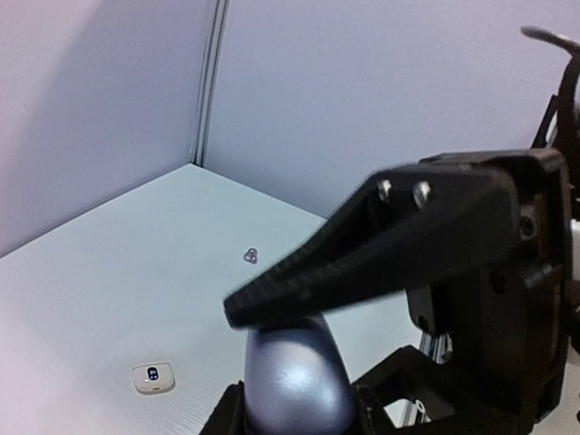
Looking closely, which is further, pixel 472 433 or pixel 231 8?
pixel 231 8

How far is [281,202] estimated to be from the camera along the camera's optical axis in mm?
912

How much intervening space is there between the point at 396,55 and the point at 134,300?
27.63 inches

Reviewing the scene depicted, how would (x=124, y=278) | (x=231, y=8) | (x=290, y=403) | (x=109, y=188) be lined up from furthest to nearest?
1. (x=231, y=8)
2. (x=109, y=188)
3. (x=124, y=278)
4. (x=290, y=403)

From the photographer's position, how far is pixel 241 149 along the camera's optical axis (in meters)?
0.978

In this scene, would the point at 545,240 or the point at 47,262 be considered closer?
the point at 545,240

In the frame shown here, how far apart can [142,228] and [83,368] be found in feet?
1.128

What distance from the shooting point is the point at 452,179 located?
97mm

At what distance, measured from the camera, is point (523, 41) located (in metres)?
0.585

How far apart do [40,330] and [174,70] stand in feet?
2.075

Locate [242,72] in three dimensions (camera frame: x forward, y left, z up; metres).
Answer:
(0.885, 0.124, 0.372)

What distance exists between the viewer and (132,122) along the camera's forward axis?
2.419 feet

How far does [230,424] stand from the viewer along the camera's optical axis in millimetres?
74

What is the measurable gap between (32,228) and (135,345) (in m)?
0.333

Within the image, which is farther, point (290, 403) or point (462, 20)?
point (462, 20)

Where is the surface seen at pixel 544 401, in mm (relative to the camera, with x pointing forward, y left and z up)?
(101, -93, -69)

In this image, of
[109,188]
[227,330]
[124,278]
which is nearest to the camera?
[227,330]

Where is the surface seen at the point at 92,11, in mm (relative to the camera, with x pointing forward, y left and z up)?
(509, 350, 360)

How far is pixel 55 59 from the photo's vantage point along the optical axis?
0.490m

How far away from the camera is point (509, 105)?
65.4cm

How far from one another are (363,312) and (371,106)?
0.450 meters

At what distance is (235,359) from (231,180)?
55.7cm

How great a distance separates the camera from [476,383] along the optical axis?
0.112 meters
